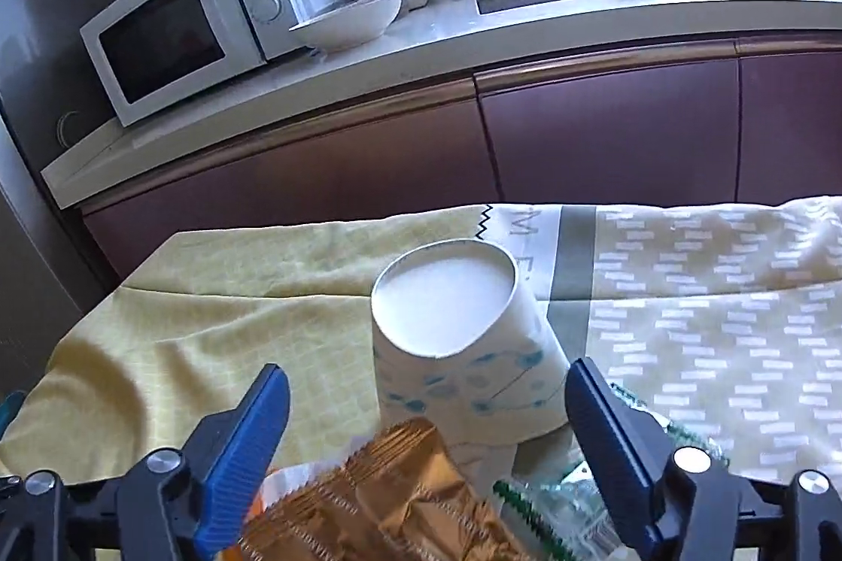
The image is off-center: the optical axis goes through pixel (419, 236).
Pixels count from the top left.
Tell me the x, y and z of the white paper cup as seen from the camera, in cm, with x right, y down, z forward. (1.2, 2.9, 13.7)
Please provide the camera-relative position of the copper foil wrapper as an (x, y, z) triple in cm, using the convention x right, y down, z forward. (-1.1, 9.4, 12.4)
